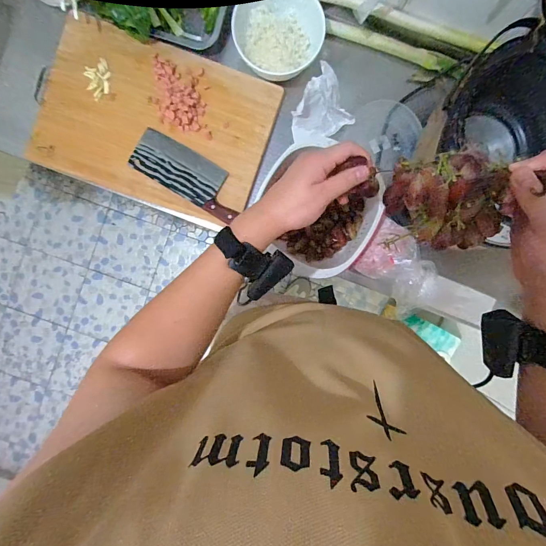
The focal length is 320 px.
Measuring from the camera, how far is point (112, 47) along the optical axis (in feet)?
2.265

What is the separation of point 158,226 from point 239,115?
960mm

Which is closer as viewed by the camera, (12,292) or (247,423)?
(247,423)

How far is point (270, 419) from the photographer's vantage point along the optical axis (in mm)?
216

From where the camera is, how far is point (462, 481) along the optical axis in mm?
193

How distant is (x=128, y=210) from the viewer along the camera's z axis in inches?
60.66

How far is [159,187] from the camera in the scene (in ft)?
2.323

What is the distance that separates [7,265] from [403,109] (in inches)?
70.33

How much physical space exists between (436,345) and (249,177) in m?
0.969

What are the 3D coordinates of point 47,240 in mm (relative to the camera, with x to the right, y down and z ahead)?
(-1085, -154, 1548)

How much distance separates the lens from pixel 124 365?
0.325 m

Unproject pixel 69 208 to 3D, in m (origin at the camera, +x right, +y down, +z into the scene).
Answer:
(-0.973, -0.309, 1.540)

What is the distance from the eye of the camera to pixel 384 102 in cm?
70.5

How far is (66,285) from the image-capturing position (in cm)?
154.8

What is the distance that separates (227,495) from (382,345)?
0.691 feet

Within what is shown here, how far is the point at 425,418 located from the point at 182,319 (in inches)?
9.91

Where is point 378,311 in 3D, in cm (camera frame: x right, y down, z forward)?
(51.0, 18.8, 154.5)

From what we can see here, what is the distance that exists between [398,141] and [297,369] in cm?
62.1

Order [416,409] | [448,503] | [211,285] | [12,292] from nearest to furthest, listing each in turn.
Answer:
[448,503] → [416,409] → [211,285] → [12,292]

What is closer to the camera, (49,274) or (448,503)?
(448,503)

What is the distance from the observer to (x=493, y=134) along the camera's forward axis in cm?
67.0

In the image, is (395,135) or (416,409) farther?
(395,135)

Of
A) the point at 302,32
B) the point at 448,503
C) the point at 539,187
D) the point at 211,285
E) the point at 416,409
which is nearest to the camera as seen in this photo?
the point at 448,503
